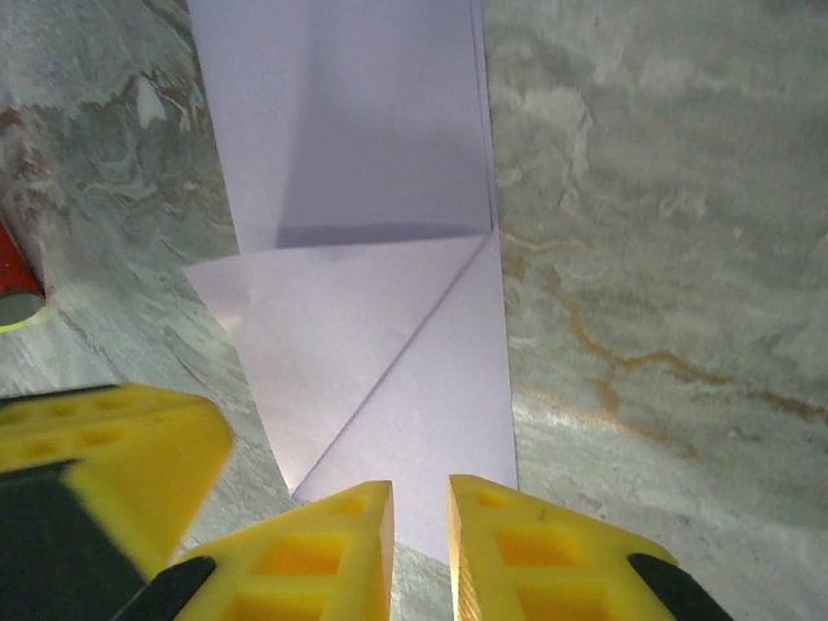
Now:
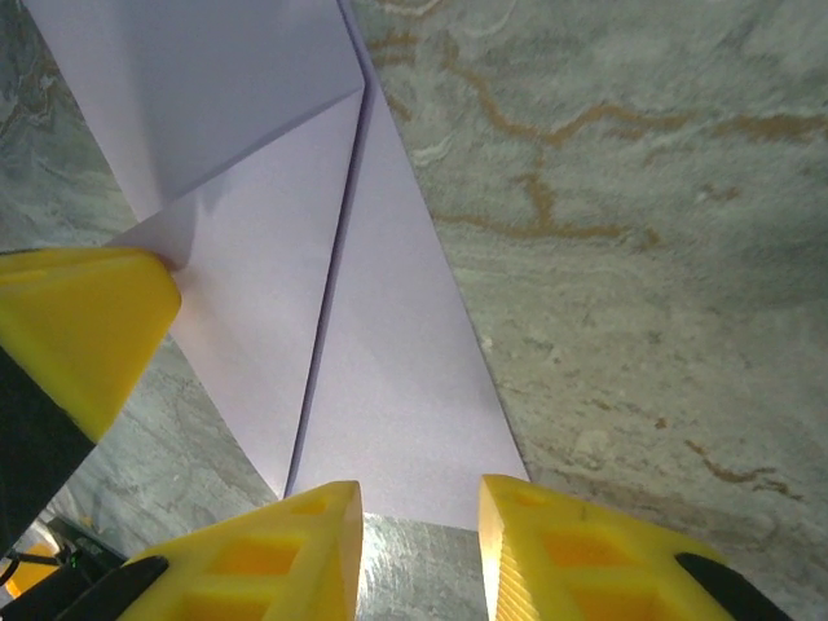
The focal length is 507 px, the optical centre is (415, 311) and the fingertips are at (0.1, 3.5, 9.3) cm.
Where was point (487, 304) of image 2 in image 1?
[550, 460]
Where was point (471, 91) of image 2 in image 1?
[565, 311]
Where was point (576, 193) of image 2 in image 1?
[637, 404]
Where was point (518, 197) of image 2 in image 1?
[590, 393]
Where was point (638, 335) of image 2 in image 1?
[672, 515]
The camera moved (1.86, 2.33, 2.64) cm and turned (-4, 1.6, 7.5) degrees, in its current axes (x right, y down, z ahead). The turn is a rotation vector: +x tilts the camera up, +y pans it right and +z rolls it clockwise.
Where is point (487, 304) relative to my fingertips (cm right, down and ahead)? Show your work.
Same point in image 1: (550, 460)
Lens distortion: small
Corrected for the turn = (550, 460) rotated by (4, -1.6, -7.5) degrees = (548, 404)
Shift in y = 404 - 304 = 100 px
Pixels from centre = 404 - 311 = 93 px
Depth = (focal length * move down - pixels from centre * move ahead) / shift = (507 * 2.33 - 93 * 2.64) / 100 = (1181.31 - 245.52) / 100 = 935.79 / 100 = 9.4 cm
Right of the camera = (x - centre x) * depth / focal length = (487 - 415) * 9.4 / 507 = 1.3 cm
Down from the camera = (y - centre y) * depth / focal length = (304 - 311) * 9.4 / 507 = -0.1 cm
Offset = (right, down, depth) - fingertips = (1.3, -0.1, 9.4) - (0.1, 3.5, 9.3) = (1.2, -3.6, 0.1) cm
Between the fingers? no
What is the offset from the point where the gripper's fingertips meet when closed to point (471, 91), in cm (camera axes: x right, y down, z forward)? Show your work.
Same point in image 1: (565, 311)
Lens distortion: small
Corrected for the turn = (565, 311) rotated by (4, -1.6, -7.5) degrees = (547, 257)
Shift in y = 257 - 91 = 166 px
Pixels from centre = 257 - 311 = -54 px
Depth = (focal length * move down - pixels from centre * move ahead) / shift = (507 * 2.33 - (-54) * 2.64) / 166 = (1181.31 - (-142.56)) / 166 = 1323.87 / 166 = 8.0 cm
Right of the camera = (x - centre x) * depth / focal length = (471 - 415) * 8.0 / 507 = 0.9 cm
Down from the camera = (y - centre y) * depth / focal length = (91 - 311) * 8.0 / 507 = -3.5 cm
Offset = (right, down, depth) - fingertips = (0.9, -3.5, 8.0) - (0.1, 3.5, 9.3) = (0.8, -7.0, -1.3) cm
Between the fingers? no
